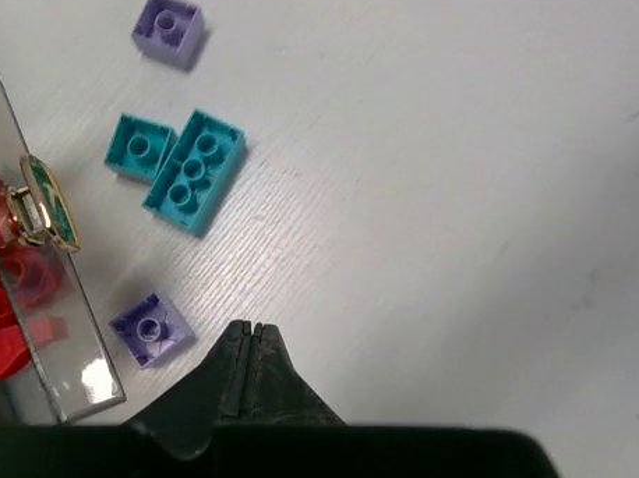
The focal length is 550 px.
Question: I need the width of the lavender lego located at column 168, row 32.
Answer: 4 centimetres

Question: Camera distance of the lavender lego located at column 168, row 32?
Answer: 32 centimetres

